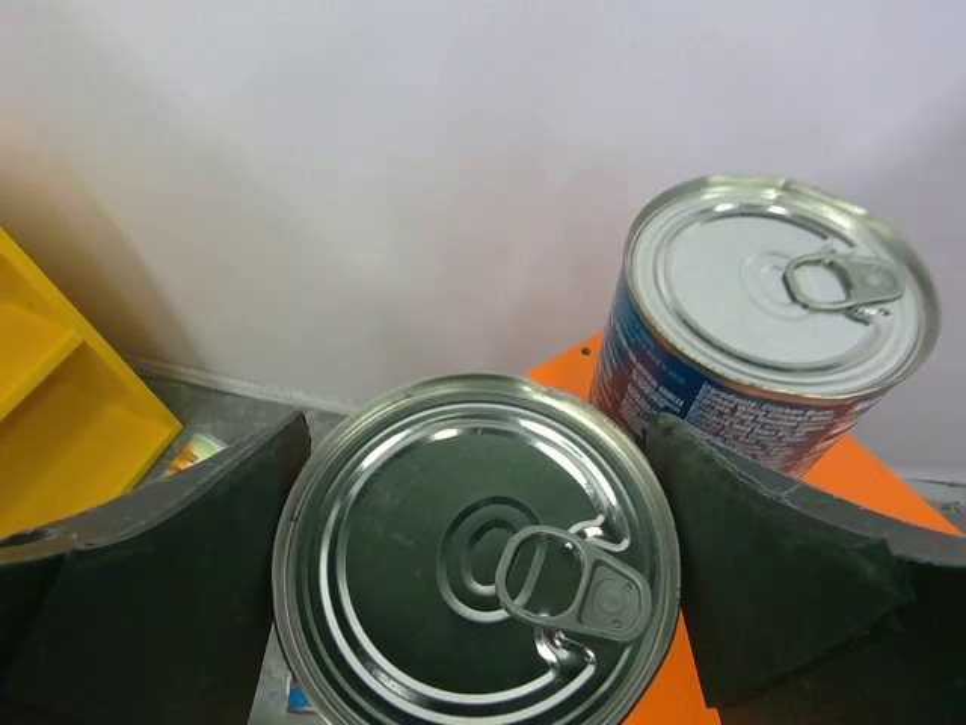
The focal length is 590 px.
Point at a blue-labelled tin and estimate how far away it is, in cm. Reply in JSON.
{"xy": [773, 308], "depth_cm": 16.4}
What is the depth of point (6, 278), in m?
0.462
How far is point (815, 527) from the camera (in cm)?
7.9
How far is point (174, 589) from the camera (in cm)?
8.4
